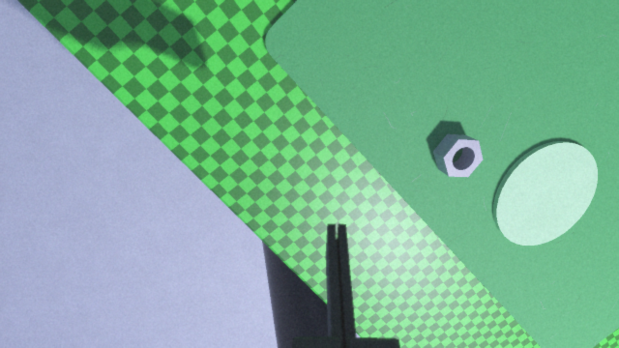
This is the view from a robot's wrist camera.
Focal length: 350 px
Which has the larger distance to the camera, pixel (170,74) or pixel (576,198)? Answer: pixel (576,198)
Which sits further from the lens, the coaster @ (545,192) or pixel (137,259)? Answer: pixel (137,259)
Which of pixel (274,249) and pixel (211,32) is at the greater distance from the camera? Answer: pixel (274,249)
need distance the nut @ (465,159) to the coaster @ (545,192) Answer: 8.2 cm
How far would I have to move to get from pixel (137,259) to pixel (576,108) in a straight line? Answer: 127.1 cm
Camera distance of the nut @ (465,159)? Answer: 24.3 cm
